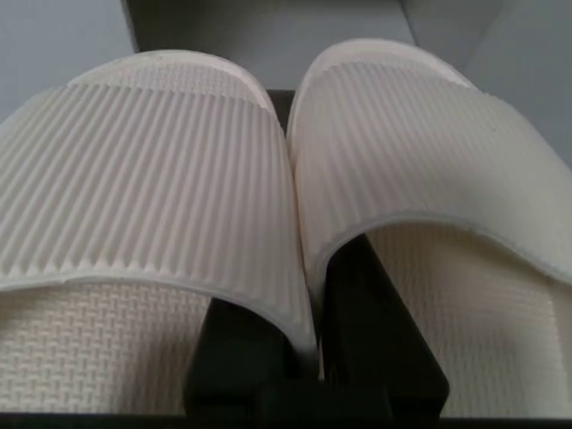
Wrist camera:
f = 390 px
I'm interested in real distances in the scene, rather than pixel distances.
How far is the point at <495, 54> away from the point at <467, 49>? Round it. ~3 cm
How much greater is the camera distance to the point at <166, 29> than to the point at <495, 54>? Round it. That's about 7 cm.
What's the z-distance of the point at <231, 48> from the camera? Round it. The point at <231, 48> sits about 41 cm away.
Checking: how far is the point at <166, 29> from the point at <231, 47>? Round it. I get 7 cm.
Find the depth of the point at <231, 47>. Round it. 41 cm.
